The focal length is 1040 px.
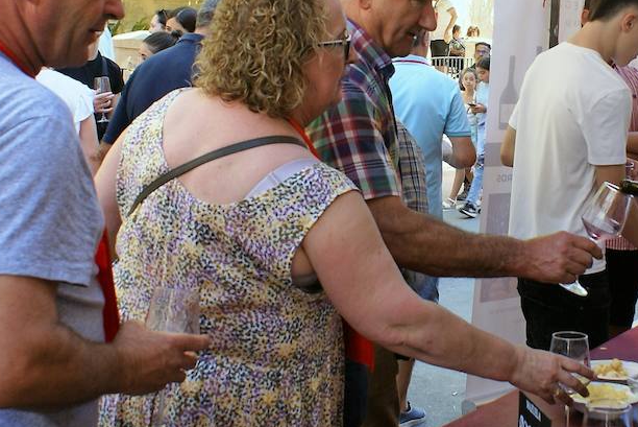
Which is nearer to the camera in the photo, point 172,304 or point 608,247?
point 172,304

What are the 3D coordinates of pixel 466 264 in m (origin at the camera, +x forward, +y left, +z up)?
(2.71, -0.38, -0.13)

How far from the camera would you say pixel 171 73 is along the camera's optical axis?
516 cm

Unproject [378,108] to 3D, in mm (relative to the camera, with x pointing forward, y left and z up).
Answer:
(2717, -157, 275)

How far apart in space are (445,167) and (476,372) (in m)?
11.7

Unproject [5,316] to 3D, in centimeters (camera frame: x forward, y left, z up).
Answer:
(147, 42, -14)

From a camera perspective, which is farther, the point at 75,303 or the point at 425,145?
the point at 425,145

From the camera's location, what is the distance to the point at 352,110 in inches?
102

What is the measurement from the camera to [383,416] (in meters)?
3.20

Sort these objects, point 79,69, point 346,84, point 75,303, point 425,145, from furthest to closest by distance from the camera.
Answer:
point 79,69, point 425,145, point 346,84, point 75,303

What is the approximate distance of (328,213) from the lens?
2016 millimetres

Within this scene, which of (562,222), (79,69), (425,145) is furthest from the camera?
(79,69)

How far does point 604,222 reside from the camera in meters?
2.94

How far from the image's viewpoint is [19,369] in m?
1.49

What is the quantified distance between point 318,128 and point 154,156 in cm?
51

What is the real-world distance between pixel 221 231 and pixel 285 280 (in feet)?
0.52

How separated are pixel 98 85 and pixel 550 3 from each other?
9.95ft

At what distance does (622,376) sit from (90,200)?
135 centimetres

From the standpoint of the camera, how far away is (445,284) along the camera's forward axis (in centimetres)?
796

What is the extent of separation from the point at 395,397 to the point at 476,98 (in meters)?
9.82

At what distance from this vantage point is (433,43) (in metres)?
19.1

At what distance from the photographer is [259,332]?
2190 mm

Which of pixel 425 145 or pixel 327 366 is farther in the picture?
pixel 425 145
